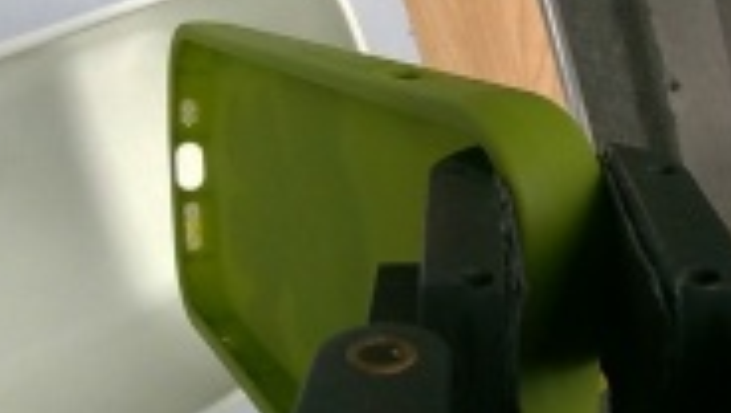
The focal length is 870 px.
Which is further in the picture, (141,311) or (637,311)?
(141,311)

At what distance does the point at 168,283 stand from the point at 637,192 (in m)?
0.235

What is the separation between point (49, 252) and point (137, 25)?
7.7cm

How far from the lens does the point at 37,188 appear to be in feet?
0.916

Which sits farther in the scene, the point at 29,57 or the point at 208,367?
the point at 208,367

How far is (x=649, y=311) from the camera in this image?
7.8 centimetres

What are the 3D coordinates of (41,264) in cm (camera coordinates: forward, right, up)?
(28.1, -9.8, -1.7)

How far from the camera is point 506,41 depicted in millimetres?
416

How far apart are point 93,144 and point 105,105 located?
0.044 feet

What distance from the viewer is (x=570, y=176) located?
93 millimetres

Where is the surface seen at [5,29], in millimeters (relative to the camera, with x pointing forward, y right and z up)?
(273, -107, 54)

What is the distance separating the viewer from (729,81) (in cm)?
154.3

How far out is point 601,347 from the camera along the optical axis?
0.095 meters

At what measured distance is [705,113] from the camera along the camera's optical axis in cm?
150.3

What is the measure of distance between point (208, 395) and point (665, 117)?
1.295 metres

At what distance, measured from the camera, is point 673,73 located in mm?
1453

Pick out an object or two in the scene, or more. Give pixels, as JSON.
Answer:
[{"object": "green case", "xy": [319, 208]}]
